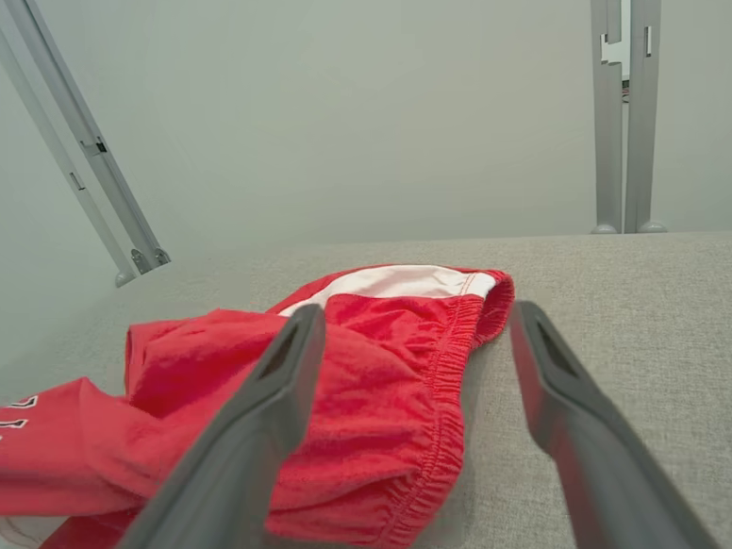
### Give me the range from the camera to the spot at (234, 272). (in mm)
Estimated at 535 mm.

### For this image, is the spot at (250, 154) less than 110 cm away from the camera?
Yes

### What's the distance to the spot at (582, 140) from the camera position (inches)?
It's about 25.0 in away.

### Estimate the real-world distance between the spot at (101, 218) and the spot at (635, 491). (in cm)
~110.5 cm

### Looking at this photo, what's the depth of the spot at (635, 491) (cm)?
Roughly 6.2 cm from the viewpoint.

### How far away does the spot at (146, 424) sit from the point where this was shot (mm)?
I'd estimate 185 mm.

